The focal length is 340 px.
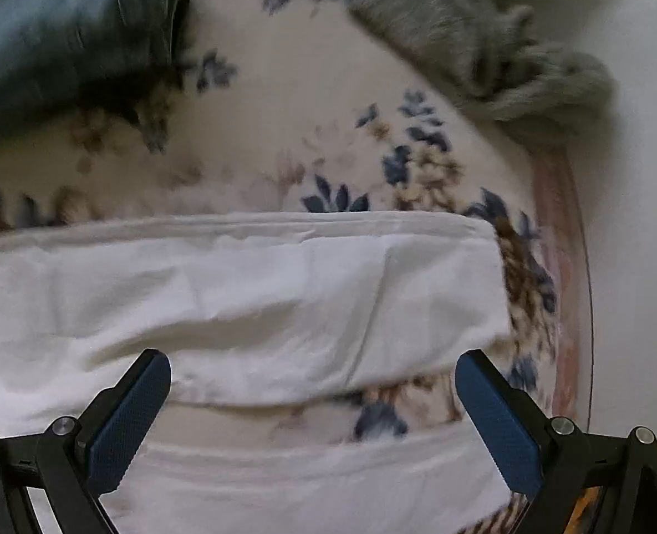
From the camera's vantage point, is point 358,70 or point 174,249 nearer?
point 174,249

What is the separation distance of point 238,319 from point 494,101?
15.31 inches

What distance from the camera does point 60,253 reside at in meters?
0.204

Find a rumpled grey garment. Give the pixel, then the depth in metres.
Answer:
(482, 42), 0.310 metres

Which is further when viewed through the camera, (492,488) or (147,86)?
(492,488)

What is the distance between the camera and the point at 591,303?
400 millimetres

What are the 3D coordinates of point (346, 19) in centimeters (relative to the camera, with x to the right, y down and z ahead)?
(2.3, -27.4, 30.2)

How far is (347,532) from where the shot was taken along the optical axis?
0.805ft

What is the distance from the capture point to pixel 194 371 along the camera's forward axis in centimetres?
22.9

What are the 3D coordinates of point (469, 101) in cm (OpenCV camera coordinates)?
(16.9, -19.3, 34.1)

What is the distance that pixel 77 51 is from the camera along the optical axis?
0.540ft

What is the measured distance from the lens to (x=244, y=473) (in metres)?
0.231

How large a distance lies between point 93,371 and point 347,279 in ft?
0.712

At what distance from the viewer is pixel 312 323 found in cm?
25.8

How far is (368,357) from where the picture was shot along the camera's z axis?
269 mm

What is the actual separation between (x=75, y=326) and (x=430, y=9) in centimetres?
50.0

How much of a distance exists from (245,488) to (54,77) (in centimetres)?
38.0

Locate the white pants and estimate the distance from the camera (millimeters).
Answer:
(215, 299), 239 millimeters

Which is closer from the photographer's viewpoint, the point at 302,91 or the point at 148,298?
the point at 148,298
